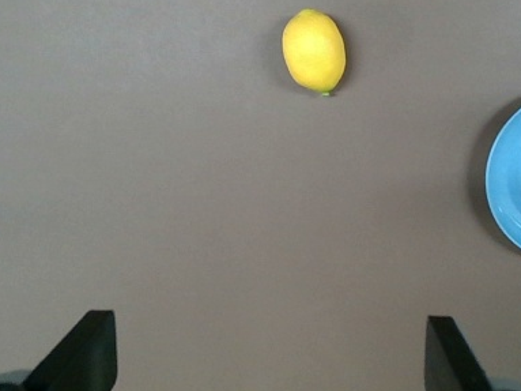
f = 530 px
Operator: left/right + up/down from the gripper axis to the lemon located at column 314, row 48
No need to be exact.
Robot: right by 0.02 metres / up by 0.12 metres
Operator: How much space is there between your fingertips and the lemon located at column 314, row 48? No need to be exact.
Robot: approx. 0.40 metres
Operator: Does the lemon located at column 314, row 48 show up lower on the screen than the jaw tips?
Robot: no
